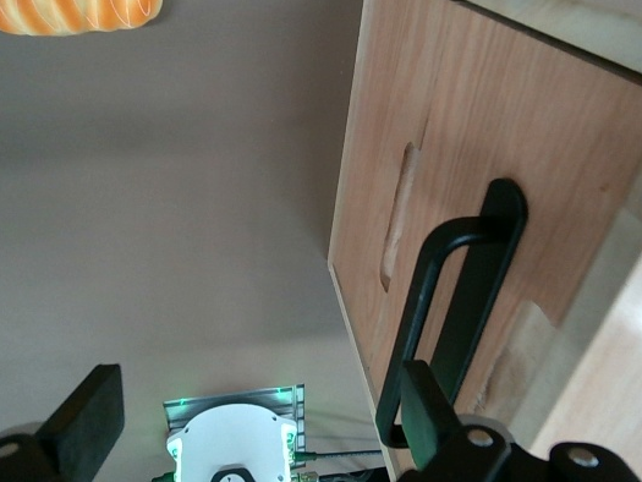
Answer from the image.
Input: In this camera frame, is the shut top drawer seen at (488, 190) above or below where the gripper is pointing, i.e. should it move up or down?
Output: up
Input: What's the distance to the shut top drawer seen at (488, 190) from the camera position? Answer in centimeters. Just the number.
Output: 22.0
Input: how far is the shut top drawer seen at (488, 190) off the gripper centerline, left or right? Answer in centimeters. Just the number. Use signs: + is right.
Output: +10.3
